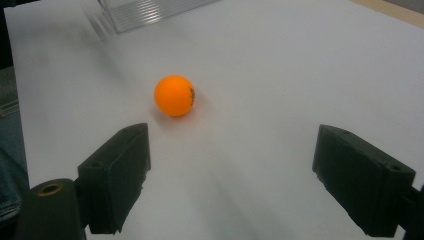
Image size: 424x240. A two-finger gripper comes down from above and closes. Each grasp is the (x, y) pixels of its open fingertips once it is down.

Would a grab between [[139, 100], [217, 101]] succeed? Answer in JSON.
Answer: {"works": true}

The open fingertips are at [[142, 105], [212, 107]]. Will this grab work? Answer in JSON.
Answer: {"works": true}

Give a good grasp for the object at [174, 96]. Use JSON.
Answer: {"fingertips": [[147, 113], [205, 100]]}

